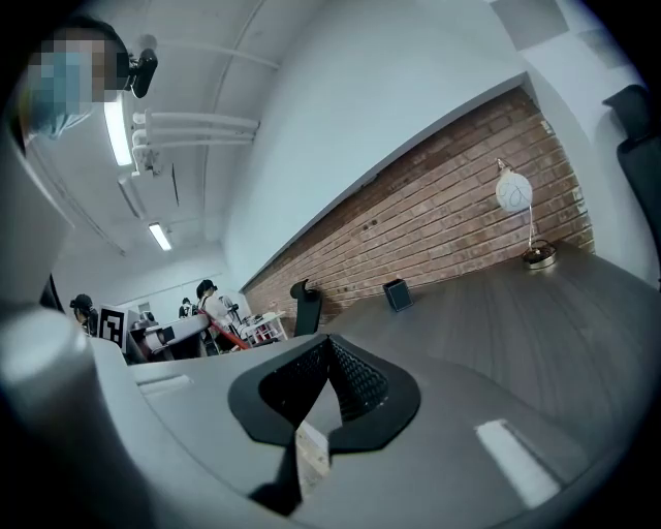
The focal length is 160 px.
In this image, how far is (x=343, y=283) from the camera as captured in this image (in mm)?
1211

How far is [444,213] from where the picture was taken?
0.633 meters

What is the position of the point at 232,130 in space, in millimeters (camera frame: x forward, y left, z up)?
(1219, 1072, 1383)

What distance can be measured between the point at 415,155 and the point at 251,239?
2.120 m

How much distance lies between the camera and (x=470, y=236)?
0.572 metres

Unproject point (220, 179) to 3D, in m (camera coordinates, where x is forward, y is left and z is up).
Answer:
(2.112, 1.874, 1.336)

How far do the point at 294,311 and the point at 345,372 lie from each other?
79.12 inches

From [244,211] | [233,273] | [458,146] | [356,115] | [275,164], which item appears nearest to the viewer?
[458,146]

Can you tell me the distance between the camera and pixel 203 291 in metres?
1.606

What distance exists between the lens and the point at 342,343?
94 mm

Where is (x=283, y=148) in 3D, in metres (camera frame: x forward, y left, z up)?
(1.118, 0.411, 0.932)

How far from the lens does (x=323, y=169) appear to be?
2.956 feet

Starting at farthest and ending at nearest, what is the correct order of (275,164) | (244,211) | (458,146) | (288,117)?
(244,211) → (275,164) → (288,117) → (458,146)

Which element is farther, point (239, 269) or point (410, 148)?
point (239, 269)

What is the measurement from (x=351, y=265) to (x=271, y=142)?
136.8cm

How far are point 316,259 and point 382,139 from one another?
1.017m

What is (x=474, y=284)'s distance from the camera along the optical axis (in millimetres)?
488

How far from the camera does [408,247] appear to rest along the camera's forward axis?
801 mm

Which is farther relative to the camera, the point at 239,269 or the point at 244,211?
the point at 239,269

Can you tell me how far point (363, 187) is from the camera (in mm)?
896

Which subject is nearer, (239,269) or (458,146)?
(458,146)

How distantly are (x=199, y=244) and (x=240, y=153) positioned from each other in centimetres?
316.9

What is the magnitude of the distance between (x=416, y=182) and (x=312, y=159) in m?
0.676
